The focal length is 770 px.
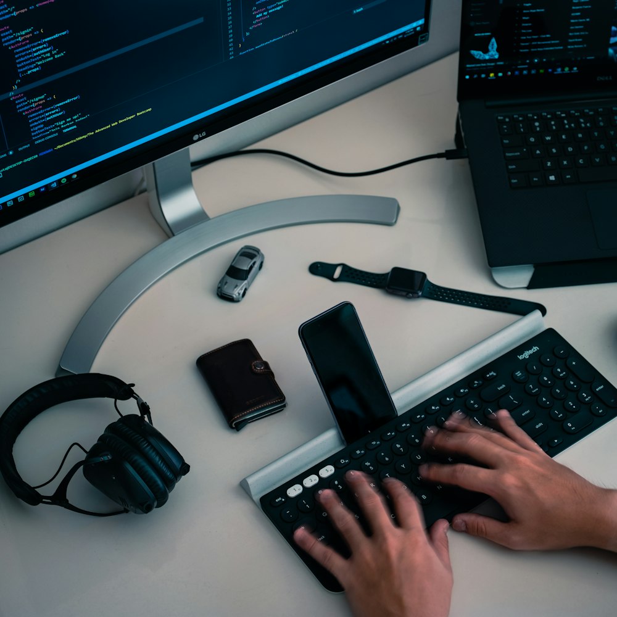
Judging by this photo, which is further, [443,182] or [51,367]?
[443,182]

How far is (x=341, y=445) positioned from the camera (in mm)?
815

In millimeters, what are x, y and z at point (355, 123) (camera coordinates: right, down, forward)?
(70, -278, 1146)

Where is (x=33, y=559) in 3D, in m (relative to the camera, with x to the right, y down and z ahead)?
(-0.26, 0.24, 0.73)

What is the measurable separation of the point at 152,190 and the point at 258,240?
0.15 metres

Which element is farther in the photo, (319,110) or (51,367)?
(319,110)

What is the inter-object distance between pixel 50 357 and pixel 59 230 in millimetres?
208

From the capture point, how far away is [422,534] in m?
0.72

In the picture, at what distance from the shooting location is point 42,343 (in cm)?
90

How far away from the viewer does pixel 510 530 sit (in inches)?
28.4

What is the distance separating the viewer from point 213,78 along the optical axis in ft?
2.72

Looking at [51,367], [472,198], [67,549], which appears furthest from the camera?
[472,198]

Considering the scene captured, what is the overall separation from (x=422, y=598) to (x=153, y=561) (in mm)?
256

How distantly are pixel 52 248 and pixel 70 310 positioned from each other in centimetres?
11

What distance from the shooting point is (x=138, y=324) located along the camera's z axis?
91 cm

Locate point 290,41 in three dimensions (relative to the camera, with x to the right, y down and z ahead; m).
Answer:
(-0.02, -0.30, 0.86)

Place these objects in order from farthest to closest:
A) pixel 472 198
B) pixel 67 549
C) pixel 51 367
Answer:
pixel 472 198 → pixel 51 367 → pixel 67 549

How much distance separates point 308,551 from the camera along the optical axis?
0.72 m

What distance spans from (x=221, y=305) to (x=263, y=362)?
114 millimetres

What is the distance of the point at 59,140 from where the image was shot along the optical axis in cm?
76

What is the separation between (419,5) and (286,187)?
293 mm

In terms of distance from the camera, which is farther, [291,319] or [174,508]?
[291,319]

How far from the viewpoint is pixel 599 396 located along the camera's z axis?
0.83 meters
